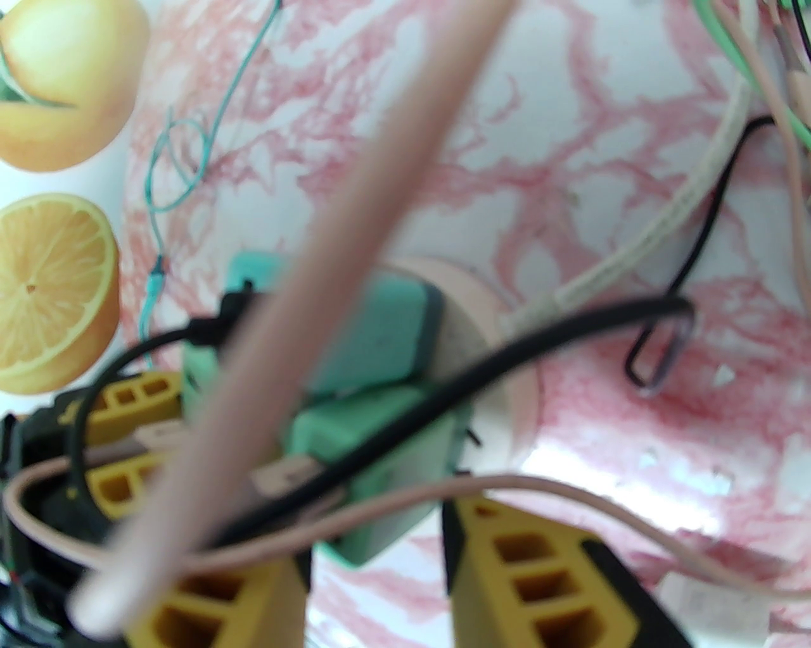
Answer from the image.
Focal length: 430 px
[request] how much sideways and how much vertical for the gripper to target the teal plug @ [327, 430]
Tell me briefly.
[reply] You'd go 1 centimeter to the left and 2 centimeters up.
